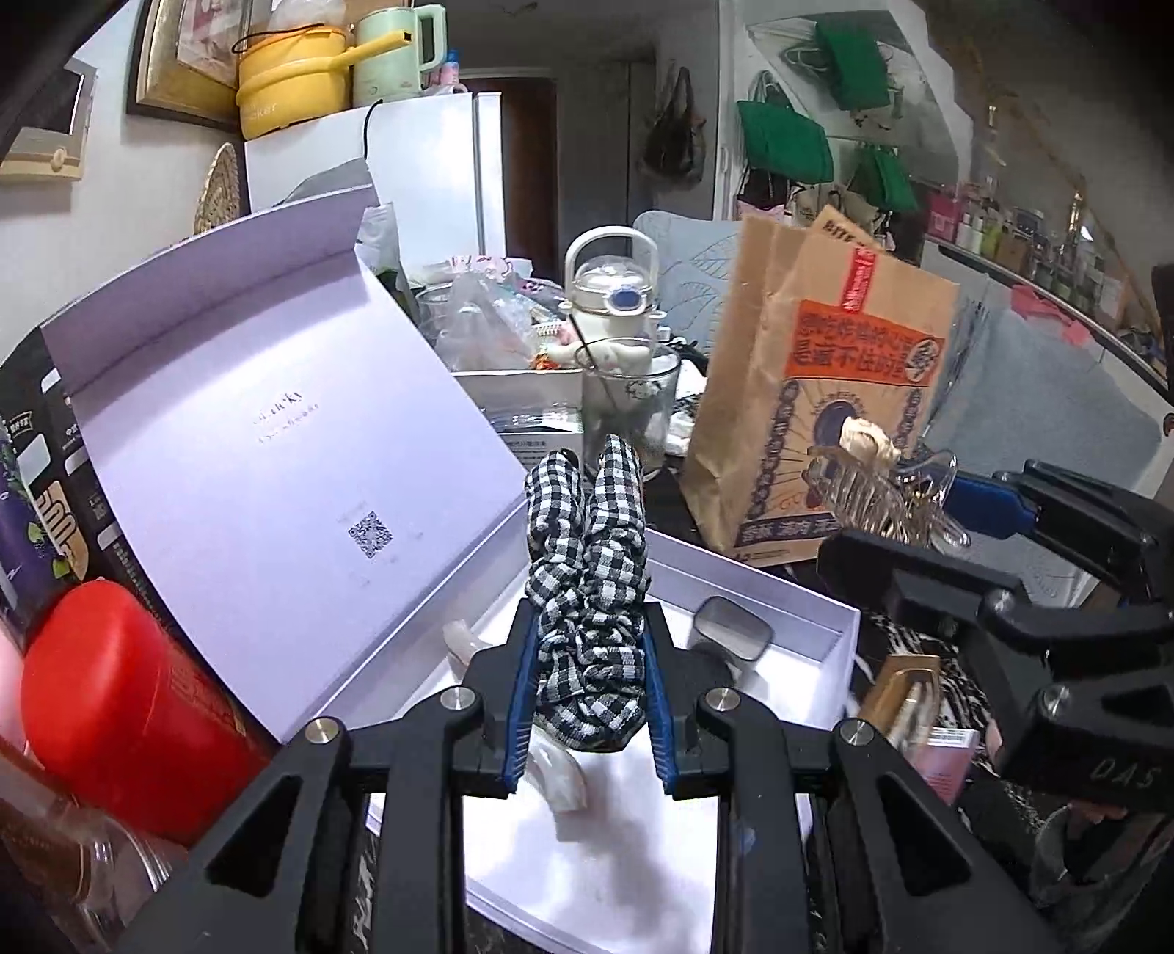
Prompt: in the frame, does the black-and-white checked scrunchie sit left or right of the brown paper bag located at [829, 332]?
Response: left

Prompt: is the black-and-white checked scrunchie closer to the camera than the brown paper bag located at [829, 332] or farther? one word please
Response: closer

Prompt: If the gripper fingers can only open to 1.5 centimeters, is the black-and-white checked scrunchie too wide to fit between them?
Response: Yes.

Prompt: Up or down in the image: which way must the brown paper bag located at [829, 332] move to reach the black-and-white checked scrunchie?
Response: down

